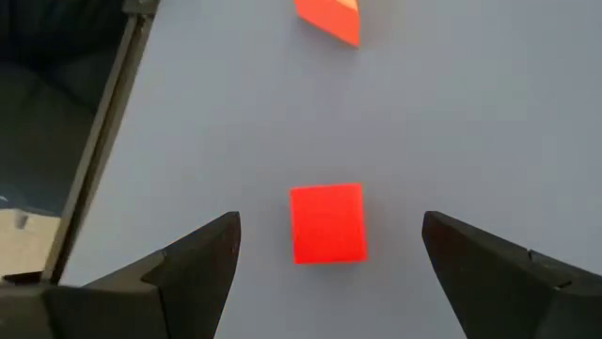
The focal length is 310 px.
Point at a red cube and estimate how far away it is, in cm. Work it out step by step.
Position in the image: (326, 222)
Edges: (325, 185), (330, 262)
Span in pixels = √((330 - 325)² + (262 - 185)²) = 77 px
Real span ≈ 3.1 cm
Distance = focal length × real span / span in pixels = 310 × 3.1 / 77 = 12.5 cm
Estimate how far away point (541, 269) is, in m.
0.063
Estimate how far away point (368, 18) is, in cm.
17.5
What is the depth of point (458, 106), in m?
0.159
